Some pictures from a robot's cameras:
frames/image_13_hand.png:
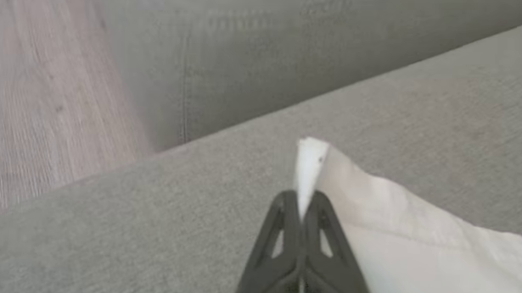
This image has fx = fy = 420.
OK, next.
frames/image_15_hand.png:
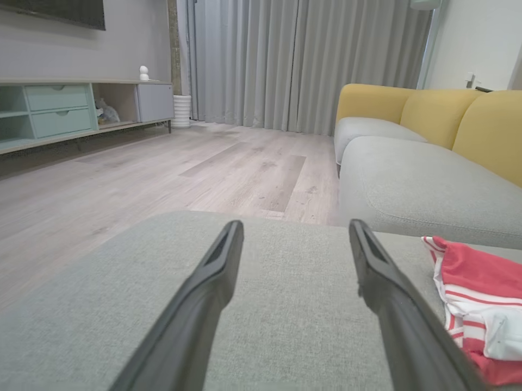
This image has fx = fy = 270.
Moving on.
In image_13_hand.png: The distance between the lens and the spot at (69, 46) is 763 mm.
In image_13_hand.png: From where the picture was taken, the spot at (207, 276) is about 170 mm away.
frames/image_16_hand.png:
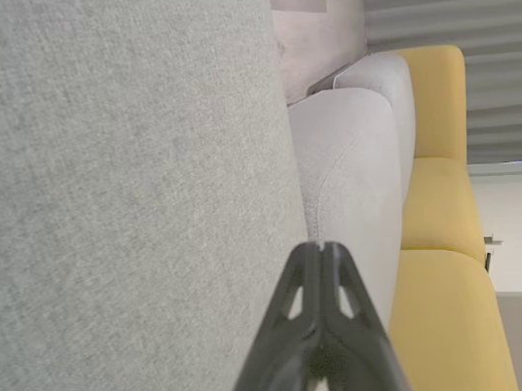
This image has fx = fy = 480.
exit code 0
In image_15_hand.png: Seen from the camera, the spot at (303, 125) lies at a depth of 3580 mm.
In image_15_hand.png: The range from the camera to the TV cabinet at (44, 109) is 1634 mm.
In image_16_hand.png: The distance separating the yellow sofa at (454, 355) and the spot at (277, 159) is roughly 1018 mm.
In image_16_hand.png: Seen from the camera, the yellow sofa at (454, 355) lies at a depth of 1131 mm.
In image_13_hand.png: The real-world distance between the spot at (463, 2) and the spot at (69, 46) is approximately 651 mm.
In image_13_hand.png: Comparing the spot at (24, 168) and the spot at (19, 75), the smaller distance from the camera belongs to the spot at (24, 168).
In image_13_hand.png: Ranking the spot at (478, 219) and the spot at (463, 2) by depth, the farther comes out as the spot at (463, 2).
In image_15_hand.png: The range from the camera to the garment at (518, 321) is 177 mm.
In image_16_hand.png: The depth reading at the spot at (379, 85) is 1747 mm.
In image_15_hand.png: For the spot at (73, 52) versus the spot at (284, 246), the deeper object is the spot at (73, 52).
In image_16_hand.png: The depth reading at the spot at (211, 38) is 245 mm.
